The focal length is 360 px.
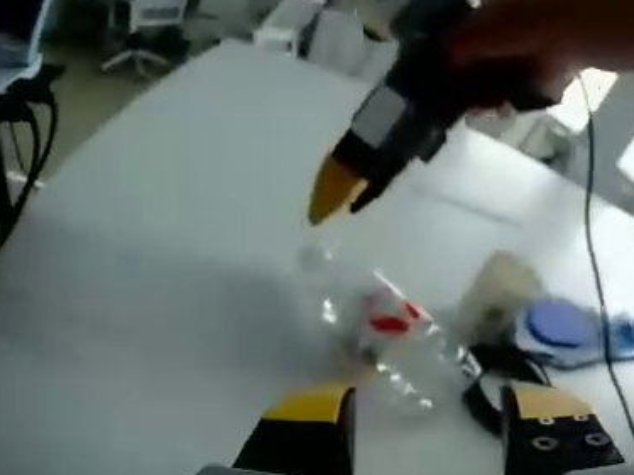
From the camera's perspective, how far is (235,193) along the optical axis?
401 mm

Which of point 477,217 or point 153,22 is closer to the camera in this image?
point 477,217

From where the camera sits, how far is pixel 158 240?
31.1cm

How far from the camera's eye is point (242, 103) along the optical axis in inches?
23.58

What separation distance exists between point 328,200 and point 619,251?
3.360 feet

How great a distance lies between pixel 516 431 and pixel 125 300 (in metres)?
0.272

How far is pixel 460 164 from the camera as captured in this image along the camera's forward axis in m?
0.752

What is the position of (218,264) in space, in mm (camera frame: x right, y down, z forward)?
(-90, 24, 317)

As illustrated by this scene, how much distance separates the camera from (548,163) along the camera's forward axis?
8.447ft

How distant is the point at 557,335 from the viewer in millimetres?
360

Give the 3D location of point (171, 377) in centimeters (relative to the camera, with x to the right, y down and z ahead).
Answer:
(-10.6, 9.3, 22.2)

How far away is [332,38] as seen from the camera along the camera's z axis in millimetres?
1300

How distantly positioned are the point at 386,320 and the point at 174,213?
0.755 ft

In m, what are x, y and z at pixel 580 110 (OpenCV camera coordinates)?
(2.405, -1.245, 2.562)

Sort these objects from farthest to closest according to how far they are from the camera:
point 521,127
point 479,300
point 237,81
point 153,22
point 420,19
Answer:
point 521,127, point 153,22, point 237,81, point 479,300, point 420,19

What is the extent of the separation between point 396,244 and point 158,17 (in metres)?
2.618

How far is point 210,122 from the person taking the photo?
1.677 ft

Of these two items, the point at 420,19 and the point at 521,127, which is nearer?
the point at 420,19

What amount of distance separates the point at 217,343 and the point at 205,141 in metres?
0.304

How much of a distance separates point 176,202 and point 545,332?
44.6cm

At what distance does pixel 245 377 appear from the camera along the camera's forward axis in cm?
24.2

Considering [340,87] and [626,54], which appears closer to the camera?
[626,54]

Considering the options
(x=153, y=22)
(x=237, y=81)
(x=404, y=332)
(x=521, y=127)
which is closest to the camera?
(x=404, y=332)
